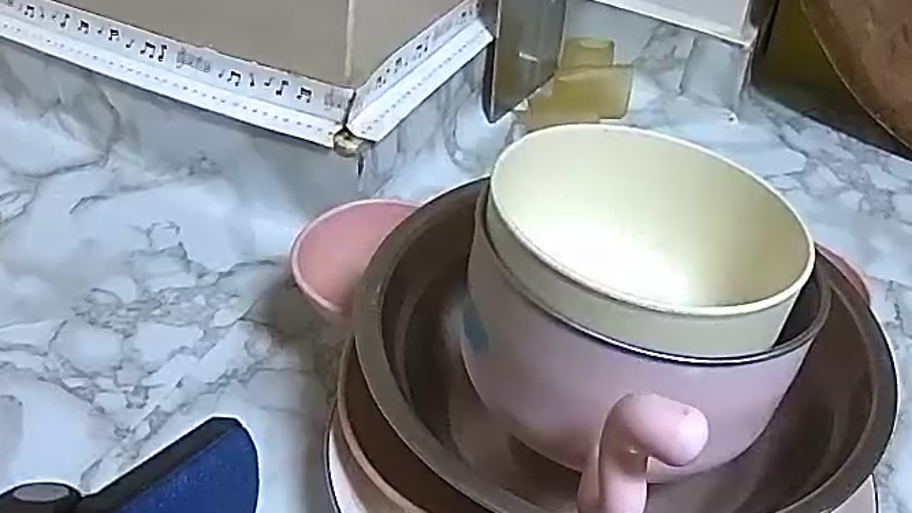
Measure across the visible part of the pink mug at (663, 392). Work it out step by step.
Actual size ≈ 10.2 cm
Edge pixels: (462, 356), (775, 412)
Size in the image = √((775 − 462)² + (412 − 356)²) = 318 px
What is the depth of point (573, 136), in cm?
36.4
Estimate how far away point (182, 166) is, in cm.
50.5
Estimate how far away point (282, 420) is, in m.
0.39
